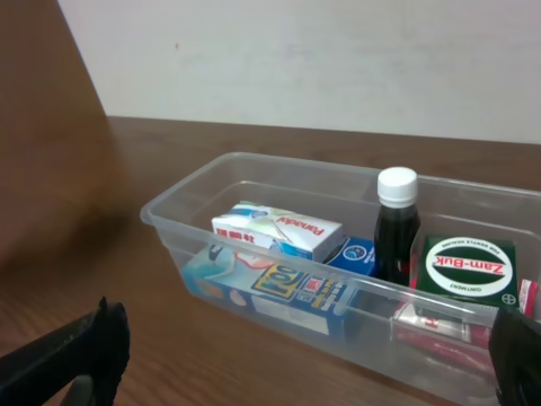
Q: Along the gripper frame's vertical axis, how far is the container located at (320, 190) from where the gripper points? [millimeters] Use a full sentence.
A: The TCP, moving up or down in the end effector's frame to center on the container located at (320, 190), needs to go 67 mm down.
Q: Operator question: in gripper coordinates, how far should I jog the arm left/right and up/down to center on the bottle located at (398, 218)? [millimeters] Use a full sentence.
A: The alignment correction needed for the bottle located at (398, 218) in the gripper's own frame is 67 mm to the right and 56 mm down.
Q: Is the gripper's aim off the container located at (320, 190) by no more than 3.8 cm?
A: no
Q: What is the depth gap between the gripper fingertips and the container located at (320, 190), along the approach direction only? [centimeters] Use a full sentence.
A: Depth-wise, along the approach, the container located at (320, 190) lies in front of the fingers by 25.8 cm.
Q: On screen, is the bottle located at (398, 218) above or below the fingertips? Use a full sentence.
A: In the image, the bottle located at (398, 218) is above the fingertips.
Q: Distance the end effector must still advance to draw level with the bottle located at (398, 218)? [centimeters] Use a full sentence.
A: Ignoring sideways offset, the bottle located at (398, 218) is ahead of the fingertips along the gripper's pointing direction by 17.7 cm.
